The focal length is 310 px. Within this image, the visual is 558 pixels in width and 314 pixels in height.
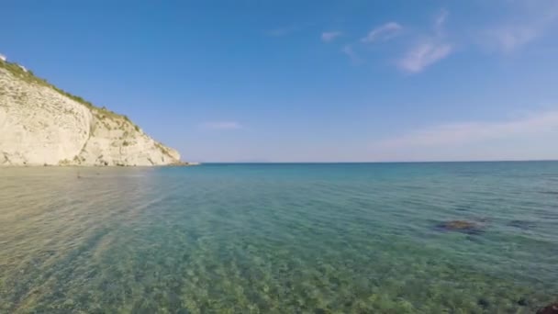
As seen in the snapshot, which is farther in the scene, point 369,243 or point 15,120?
point 15,120

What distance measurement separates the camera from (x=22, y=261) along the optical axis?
10.5 m

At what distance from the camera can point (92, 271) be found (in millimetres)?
9797

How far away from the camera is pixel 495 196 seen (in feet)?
103

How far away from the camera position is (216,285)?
29.0 ft

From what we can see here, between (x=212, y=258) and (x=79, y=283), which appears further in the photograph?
(x=212, y=258)

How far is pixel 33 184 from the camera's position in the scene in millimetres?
35938

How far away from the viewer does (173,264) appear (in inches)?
417

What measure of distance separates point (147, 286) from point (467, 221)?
57.5ft

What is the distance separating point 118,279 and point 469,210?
2275 centimetres

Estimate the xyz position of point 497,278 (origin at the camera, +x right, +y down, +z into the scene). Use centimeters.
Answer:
(672, 374, 949)

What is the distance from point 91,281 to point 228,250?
4852 mm

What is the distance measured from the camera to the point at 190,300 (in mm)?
7883

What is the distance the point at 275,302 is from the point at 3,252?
10.7 metres

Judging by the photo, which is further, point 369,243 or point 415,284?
point 369,243

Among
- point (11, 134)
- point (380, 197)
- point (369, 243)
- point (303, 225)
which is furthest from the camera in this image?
point (11, 134)

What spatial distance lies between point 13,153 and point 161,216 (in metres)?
70.4

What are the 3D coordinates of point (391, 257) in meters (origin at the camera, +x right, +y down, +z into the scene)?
(4.18, 3.73, 11.48)

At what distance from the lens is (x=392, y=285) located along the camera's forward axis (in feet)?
29.5

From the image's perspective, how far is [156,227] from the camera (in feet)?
53.8

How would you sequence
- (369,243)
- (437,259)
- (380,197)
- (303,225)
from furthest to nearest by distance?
(380,197), (303,225), (369,243), (437,259)

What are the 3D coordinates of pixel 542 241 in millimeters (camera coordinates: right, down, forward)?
(11593, 3730, 13578)

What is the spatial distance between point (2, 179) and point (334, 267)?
47.8m
